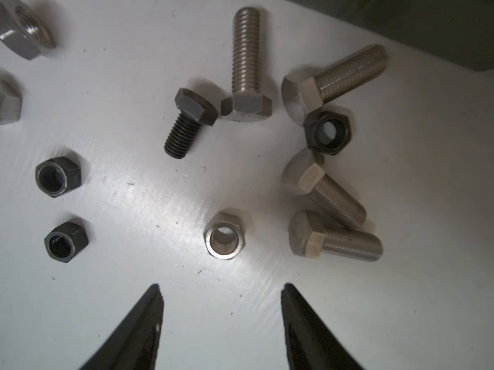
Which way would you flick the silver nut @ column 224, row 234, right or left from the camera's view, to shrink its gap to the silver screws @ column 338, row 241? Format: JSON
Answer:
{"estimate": "right"}
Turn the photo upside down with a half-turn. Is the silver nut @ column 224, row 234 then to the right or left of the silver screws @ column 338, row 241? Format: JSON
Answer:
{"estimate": "right"}
